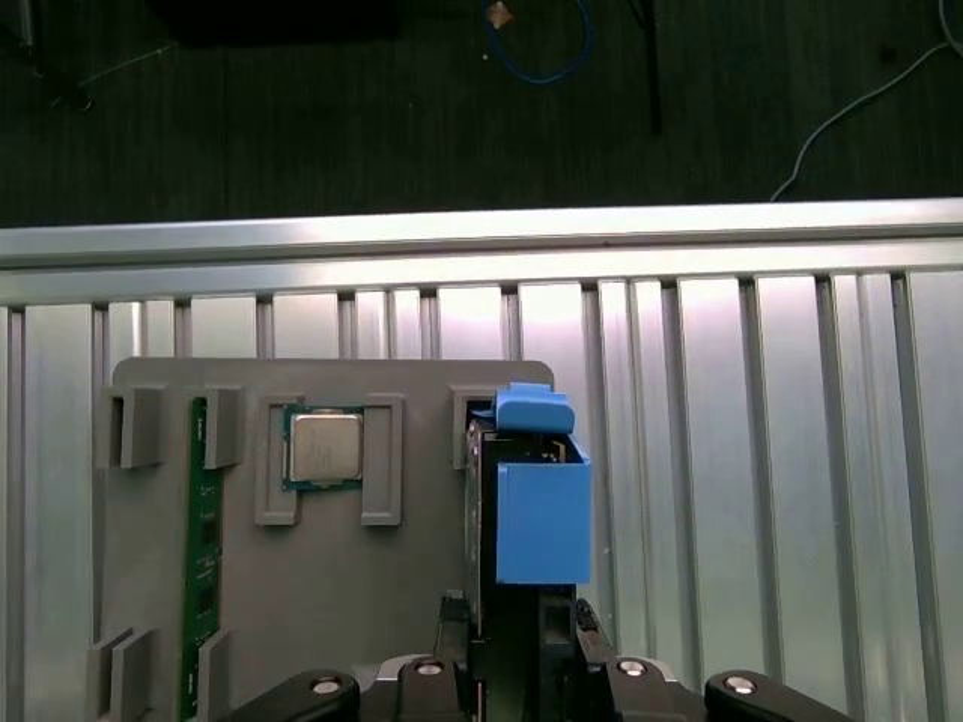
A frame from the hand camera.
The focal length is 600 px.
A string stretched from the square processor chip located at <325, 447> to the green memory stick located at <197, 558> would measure 7.0 centimeters.
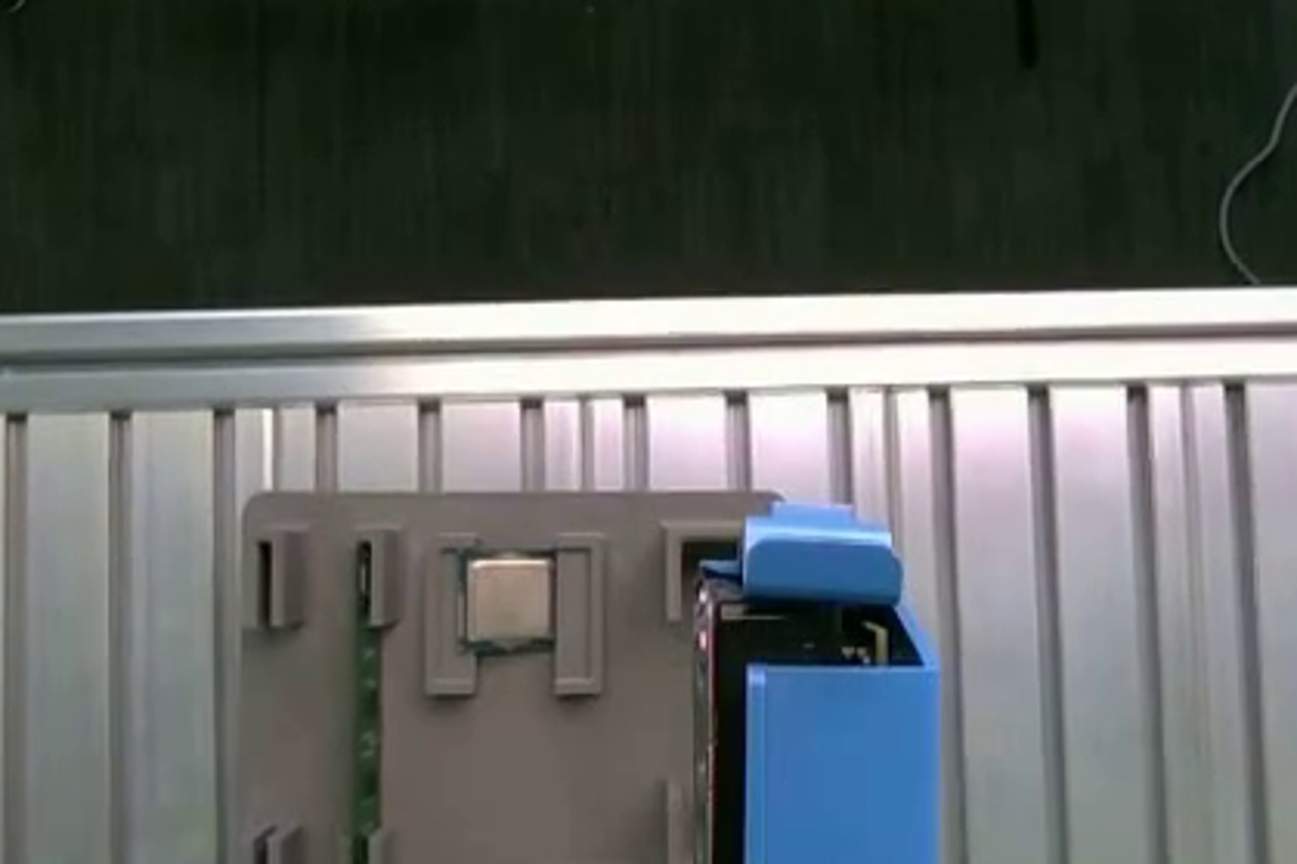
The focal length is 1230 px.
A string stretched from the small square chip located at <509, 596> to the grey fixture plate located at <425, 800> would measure 8.3 centimeters.
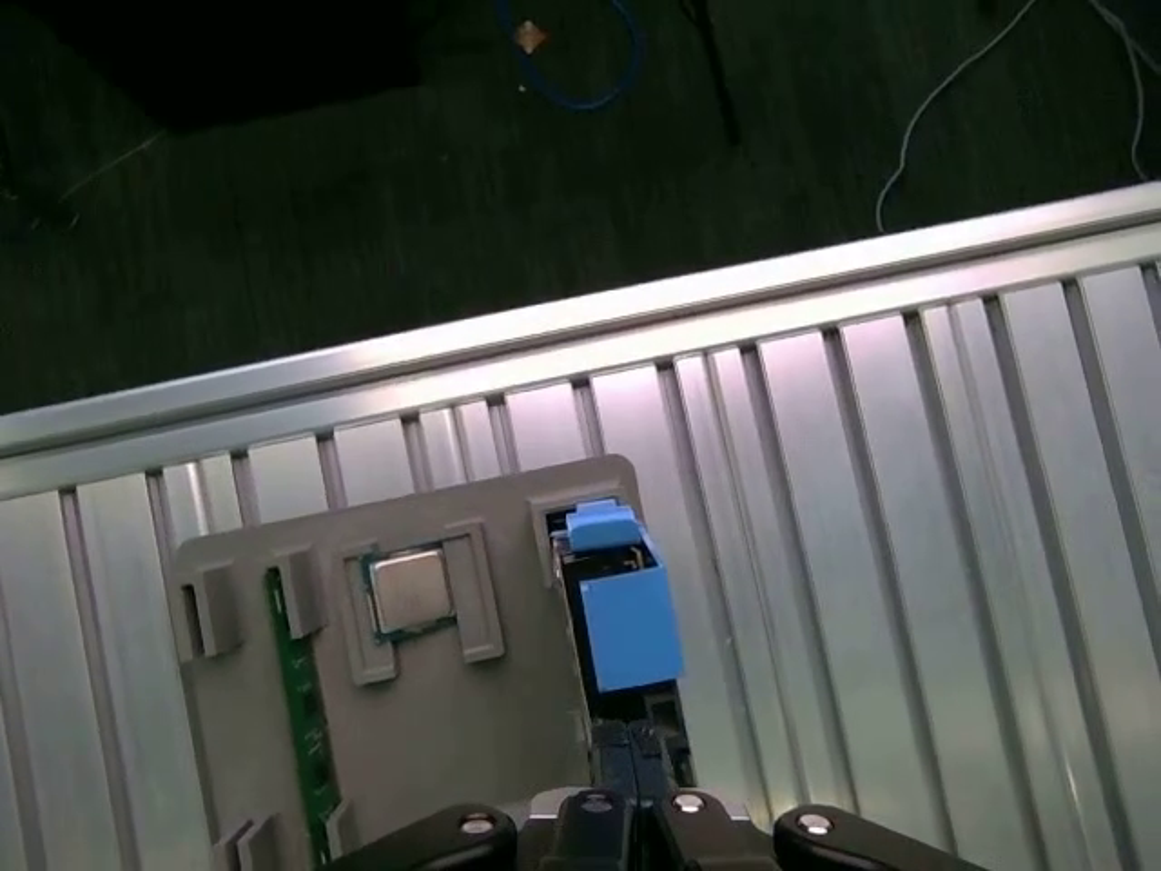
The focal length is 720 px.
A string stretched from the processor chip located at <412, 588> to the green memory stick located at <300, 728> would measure 7.0 centimeters.
